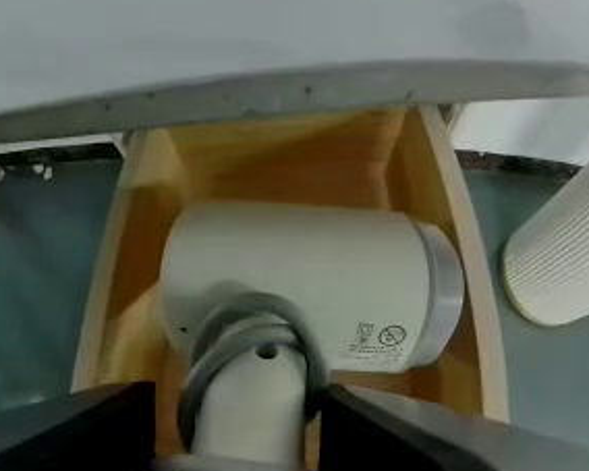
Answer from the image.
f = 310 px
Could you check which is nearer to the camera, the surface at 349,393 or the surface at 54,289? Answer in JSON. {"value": "surface at 349,393"}
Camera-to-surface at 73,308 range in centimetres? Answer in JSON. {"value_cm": 68.7}
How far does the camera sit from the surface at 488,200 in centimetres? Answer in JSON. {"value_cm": 86.2}
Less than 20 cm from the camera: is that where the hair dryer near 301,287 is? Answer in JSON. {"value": true}
